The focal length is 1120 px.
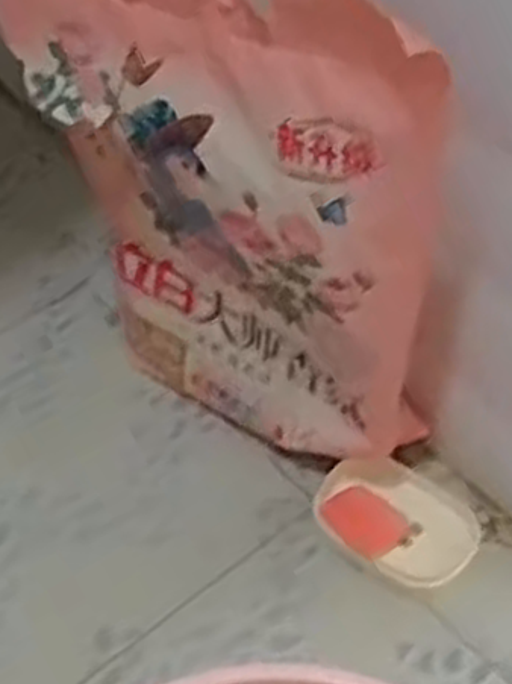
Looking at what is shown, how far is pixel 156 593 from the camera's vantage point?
31.28 inches

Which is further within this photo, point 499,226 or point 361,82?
point 499,226

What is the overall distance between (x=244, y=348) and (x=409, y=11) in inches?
11.09

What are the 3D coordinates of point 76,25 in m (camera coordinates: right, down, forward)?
(-0.104, -0.182, 0.672)

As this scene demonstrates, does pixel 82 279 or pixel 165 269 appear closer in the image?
pixel 165 269

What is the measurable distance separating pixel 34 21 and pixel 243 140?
15.4 cm

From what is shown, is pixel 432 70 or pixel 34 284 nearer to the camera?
pixel 432 70

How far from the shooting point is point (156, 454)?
87.0 centimetres

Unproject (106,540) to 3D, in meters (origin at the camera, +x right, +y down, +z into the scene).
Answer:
(-0.111, 0.148, 0.826)

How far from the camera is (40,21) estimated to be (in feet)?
2.254

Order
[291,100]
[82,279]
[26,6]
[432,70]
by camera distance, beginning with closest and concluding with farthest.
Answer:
[432,70] → [291,100] → [26,6] → [82,279]

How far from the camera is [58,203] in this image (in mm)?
1021

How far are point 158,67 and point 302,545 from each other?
0.356m

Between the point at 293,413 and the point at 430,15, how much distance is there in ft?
1.014

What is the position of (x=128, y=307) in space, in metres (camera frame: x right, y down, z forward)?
(-0.103, -0.027, 0.909)

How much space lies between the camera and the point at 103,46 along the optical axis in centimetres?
67.4

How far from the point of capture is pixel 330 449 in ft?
2.702

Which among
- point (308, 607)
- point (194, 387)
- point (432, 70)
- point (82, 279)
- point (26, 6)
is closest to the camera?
point (432, 70)

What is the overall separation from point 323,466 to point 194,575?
0.133 m

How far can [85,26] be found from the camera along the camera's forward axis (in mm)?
669

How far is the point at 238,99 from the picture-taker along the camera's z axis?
633 millimetres

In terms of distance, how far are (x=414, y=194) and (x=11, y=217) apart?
1.692 feet

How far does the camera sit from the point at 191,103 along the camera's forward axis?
65.3 centimetres
